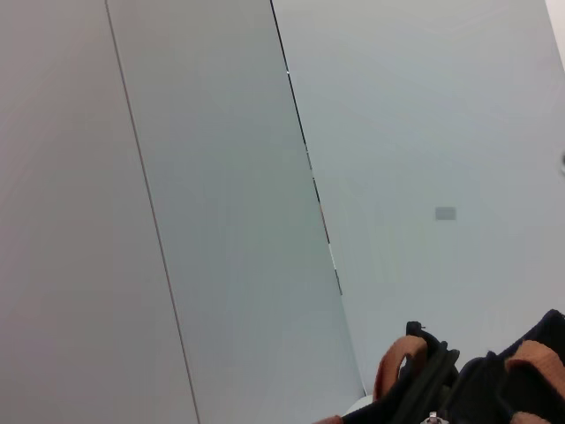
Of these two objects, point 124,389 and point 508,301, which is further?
point 508,301

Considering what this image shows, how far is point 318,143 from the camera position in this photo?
3.072 feet

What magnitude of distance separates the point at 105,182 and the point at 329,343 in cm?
46.5

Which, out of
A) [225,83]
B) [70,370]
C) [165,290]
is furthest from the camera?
[225,83]

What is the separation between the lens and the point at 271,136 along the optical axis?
2.789ft

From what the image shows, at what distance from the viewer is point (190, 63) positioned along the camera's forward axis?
706 millimetres

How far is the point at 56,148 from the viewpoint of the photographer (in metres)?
0.487

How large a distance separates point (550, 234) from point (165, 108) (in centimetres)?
55.9

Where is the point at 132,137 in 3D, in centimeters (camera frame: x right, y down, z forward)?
(-15.3, -8.2, 57.6)

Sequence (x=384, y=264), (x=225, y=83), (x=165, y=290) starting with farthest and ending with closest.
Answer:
(x=384, y=264), (x=225, y=83), (x=165, y=290)

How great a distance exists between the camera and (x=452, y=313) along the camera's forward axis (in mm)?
840

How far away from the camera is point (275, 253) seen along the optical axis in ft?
2.533

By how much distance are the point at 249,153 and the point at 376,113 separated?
0.791 ft

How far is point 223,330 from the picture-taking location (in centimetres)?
62.4

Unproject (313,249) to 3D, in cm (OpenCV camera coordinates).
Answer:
(6.1, 5.8, 87.9)

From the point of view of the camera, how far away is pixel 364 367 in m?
0.911

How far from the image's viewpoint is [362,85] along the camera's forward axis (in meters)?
0.894

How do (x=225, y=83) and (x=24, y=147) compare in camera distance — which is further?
(x=225, y=83)

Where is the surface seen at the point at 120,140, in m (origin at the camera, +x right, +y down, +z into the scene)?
(-0.161, -0.077, 0.559)

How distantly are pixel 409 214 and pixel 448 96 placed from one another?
191 mm

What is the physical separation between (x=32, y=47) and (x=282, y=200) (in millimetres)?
427

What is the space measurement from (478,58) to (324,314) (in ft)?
1.483

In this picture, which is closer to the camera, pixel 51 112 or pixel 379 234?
pixel 51 112
